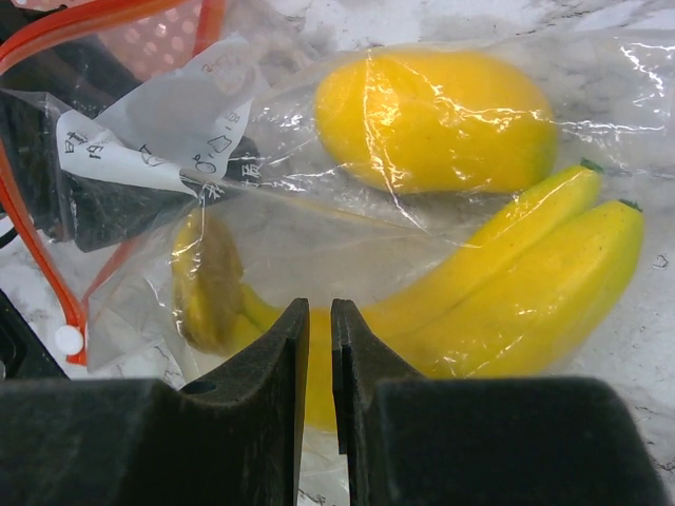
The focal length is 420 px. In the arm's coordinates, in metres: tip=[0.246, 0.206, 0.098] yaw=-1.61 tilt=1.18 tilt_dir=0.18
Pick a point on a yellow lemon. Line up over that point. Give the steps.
Yellow lemon: pixel (438, 116)
Going straight down, the gripper lands at: (397, 321)
Offset right in the picture ≈ 0.041 m
Offset up in the picture ≈ 0.079 m
Picture right, in the arm's axes = (cos(yaw), sin(yaw)) = (cos(-1.61), sin(-1.61)) = (-0.039, -0.999)
Picture up, in the arm's axes = (-sin(yaw), cos(yaw)) = (0.999, -0.039)
Move = offset right × picture right + offset up × picture up = 0.041 × (-0.039, -0.999) + 0.079 × (0.999, -0.039) = (0.077, -0.044) m
New position = tip + move = (0.246, 0.206) + (0.077, -0.044) = (0.323, 0.162) m
Length of the move = √(0.077² + (-0.044)²) = 0.089 m
Lined up to begin with (within 0.02 m)? 0.089 ≥ 0.02, so no
